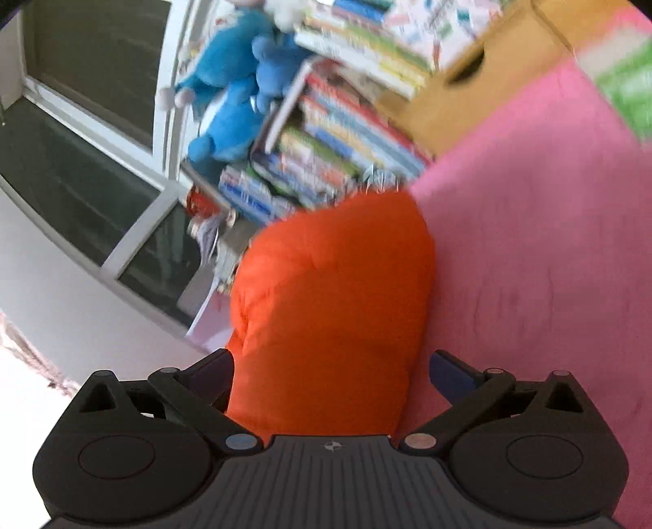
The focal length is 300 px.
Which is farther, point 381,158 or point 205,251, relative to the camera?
point 205,251

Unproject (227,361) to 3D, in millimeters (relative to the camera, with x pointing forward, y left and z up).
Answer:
(110, 40, -31)

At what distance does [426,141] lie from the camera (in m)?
0.357

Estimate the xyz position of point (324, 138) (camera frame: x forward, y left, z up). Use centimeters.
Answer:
(47.3, 1.3, 23.6)

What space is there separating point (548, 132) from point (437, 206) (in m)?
0.153

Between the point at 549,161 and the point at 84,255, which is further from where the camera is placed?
the point at 84,255

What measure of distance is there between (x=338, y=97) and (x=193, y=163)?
353 mm

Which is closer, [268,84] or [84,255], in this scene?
[268,84]

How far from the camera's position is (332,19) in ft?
1.011

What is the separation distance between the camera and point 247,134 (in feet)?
1.590

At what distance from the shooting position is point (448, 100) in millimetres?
297

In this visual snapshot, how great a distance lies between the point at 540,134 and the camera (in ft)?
0.650

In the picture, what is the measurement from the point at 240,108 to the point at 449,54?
1.152 feet

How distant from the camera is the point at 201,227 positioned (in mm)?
627

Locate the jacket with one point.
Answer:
[330,293]

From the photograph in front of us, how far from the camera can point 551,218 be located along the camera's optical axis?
0.515 ft

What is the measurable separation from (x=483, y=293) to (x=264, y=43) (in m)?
0.428

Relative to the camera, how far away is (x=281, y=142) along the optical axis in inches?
18.98
